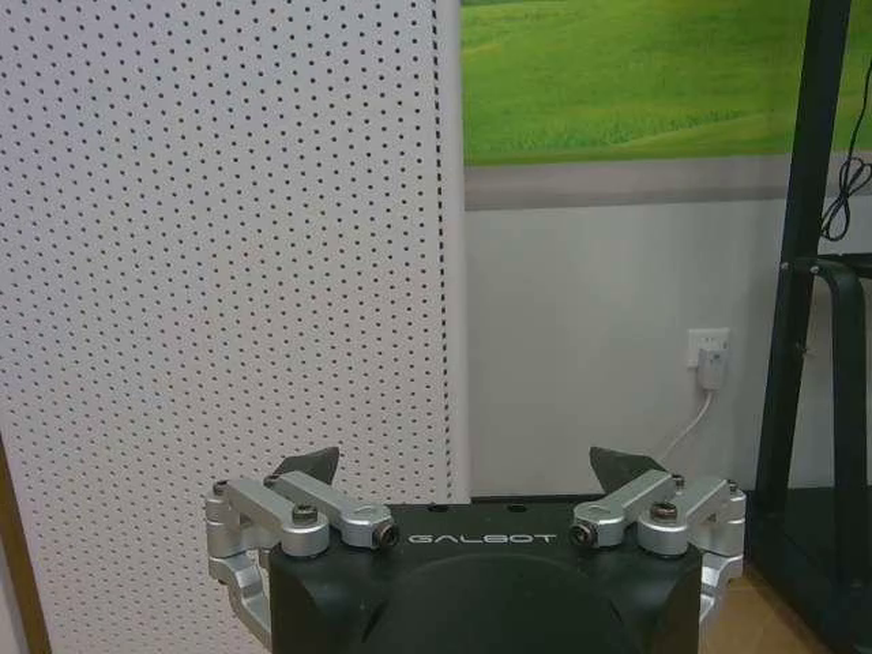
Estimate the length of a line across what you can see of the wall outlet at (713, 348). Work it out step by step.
Real span ~ 7.8 cm
Edge pixels: (688, 348), (728, 348)
Span in the image = 728 - 688 = 40 px
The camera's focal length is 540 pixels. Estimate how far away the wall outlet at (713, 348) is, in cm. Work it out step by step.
Distance from the camera = focal length * real span / span in the image = 540 * 7.8 / 40 = 105.3 cm
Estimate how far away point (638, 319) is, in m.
1.103
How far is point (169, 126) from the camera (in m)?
0.536
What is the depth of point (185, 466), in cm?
62.6
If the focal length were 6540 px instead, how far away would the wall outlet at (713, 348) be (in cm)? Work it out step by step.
Distance from the camera = focal length * real span / span in the image = 6540 * 7.8 / 40 = 1275.3 cm
